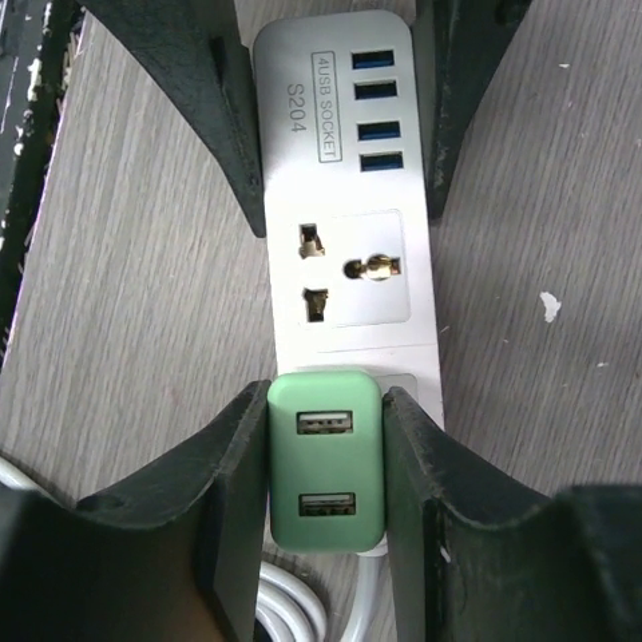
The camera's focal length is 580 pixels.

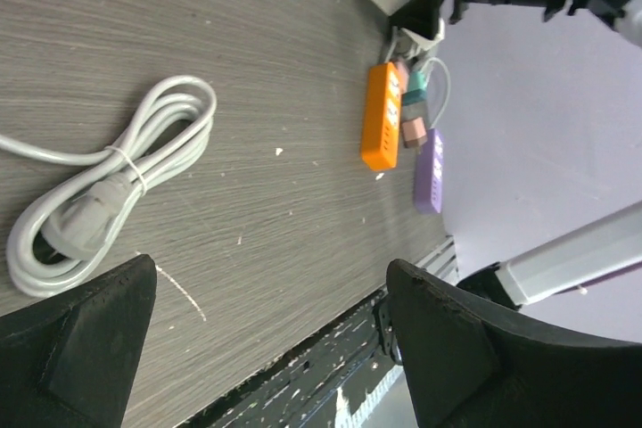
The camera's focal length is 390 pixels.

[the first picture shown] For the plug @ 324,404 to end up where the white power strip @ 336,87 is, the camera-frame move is 0.1 inches right, 3.5 inches up and 1.8 inches forward.
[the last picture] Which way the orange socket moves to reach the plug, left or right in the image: left.
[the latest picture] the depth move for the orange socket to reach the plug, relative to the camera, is closer
